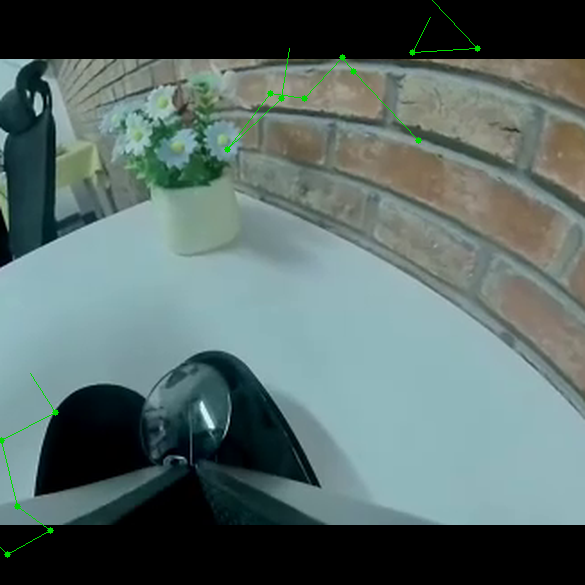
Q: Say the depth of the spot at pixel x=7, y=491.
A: 8.5cm.
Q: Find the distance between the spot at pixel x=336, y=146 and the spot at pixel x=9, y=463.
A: 43.5cm.
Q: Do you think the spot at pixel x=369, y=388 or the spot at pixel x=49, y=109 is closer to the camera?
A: The spot at pixel x=369, y=388.
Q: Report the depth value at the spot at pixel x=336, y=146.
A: 30.9cm.
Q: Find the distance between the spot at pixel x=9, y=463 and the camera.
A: 9.9cm.
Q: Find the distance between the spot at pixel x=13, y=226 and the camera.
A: 59.8cm.
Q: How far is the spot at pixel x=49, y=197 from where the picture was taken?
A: 46.8cm.
